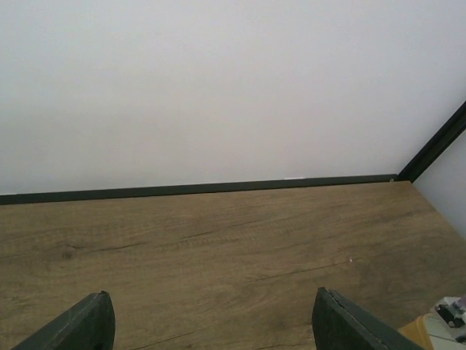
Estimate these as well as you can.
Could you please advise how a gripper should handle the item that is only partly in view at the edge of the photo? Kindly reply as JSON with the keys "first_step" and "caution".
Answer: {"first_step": "Move the camera so that the whole item can be seen before choosing a grasp.", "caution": "Approach slowly and grip gently, as its shape and contents aren't clear from this view."}
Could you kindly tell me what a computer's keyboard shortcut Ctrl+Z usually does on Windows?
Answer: It usually undoes the last action.
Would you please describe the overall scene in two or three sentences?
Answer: A mostly bare brown wood-grain surface meets a plain pale wall, with a dark strip running along the join. Two dark gripper fingers reach in from the bottom, and a pale item with a tan side and something dark and silvery on it is cut off at the lower right.
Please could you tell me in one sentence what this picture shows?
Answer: It shows a robot gripper's view of a nearly empty wood-grain surface against a pale wall, with part of a tan and white item in the corner.
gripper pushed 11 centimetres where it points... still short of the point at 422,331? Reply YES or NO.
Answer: YES.
